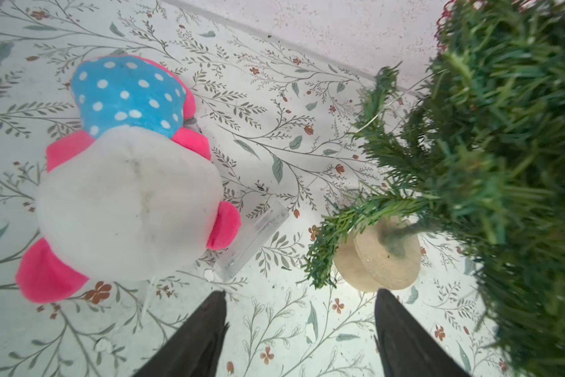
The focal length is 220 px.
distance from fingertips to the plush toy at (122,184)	14.4 centimetres.
